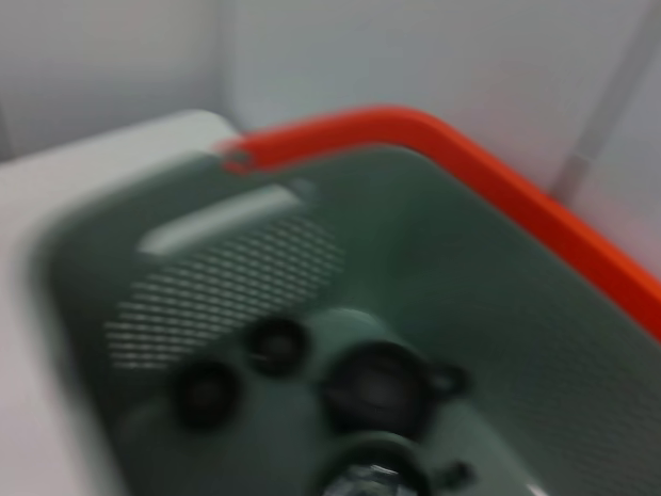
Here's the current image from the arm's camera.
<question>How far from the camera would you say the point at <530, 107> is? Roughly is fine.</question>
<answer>approx. 39 cm</answer>
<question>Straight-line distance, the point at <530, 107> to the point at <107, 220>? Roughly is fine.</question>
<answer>approx. 25 cm</answer>
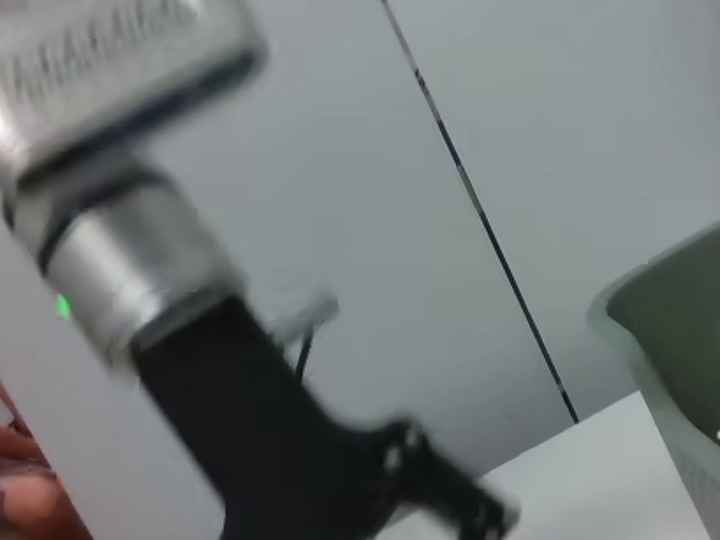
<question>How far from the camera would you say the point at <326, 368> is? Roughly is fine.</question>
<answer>approx. 85 cm</answer>
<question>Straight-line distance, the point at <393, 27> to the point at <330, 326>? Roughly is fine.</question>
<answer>approx. 24 cm</answer>
